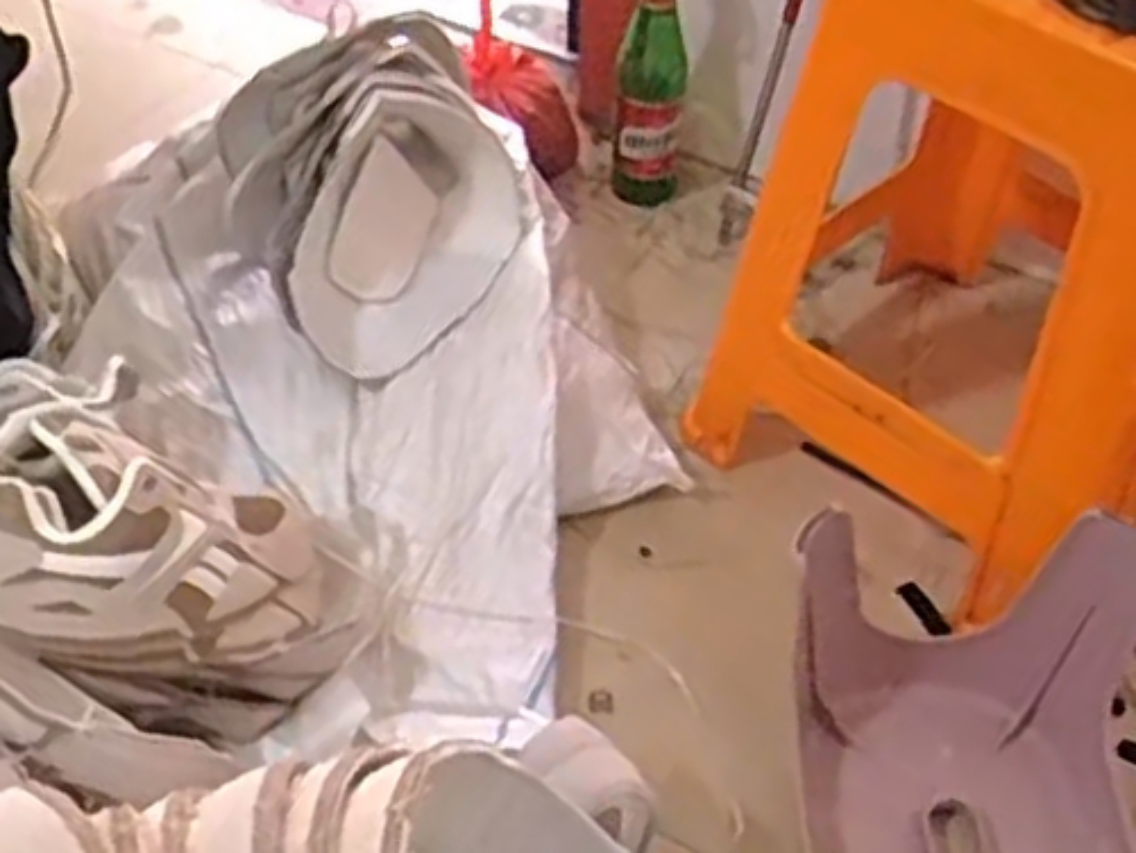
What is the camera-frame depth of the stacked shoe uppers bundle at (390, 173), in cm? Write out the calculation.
Edge pixels: (292, 54), (445, 335)
Real span across the line of sight ~ 27.4 cm
Span in pixels = sqrt((445 - 292)**2 + (335 - 54)**2) = 320 px
Focal length ~ 1340 px
Distance from the camera = focal length * real span / span in pixels = 1340 * 27.4 / 320 = 114.7 cm
